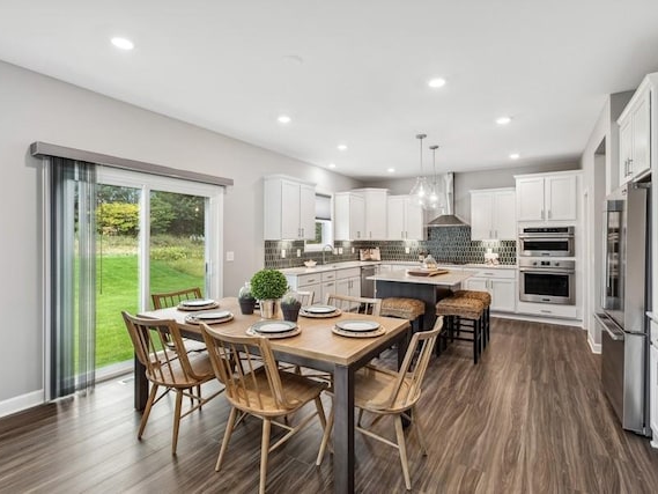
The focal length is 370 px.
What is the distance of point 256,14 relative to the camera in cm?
221

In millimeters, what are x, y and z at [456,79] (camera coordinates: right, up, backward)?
(1070, 1415, -3136)

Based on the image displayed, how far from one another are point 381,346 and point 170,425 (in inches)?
68.2

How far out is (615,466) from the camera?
2289 mm

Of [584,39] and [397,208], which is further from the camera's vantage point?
[397,208]

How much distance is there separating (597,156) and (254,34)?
4313 millimetres

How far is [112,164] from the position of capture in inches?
132

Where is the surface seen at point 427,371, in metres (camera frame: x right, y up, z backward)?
(1.02, -1.30, -3.85)

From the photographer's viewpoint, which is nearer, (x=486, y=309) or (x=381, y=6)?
(x=381, y=6)

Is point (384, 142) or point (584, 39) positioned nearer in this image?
point (584, 39)

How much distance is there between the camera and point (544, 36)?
2.50 metres

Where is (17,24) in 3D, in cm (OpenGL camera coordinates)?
(-199, 142, -229)

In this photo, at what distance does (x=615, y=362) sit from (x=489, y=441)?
1.23m

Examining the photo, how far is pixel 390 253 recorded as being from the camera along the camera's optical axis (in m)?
8.19

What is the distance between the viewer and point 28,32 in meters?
2.38

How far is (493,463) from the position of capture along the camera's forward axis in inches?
90.6

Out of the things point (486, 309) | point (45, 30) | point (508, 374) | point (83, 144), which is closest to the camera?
point (45, 30)

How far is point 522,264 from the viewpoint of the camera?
615 centimetres

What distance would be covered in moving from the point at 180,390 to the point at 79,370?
1.43 meters

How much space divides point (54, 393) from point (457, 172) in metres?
6.98

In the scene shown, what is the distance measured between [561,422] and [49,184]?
445cm

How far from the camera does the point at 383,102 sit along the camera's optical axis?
366 centimetres

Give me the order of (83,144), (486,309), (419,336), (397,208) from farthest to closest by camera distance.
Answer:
(397,208) → (486,309) → (83,144) → (419,336)
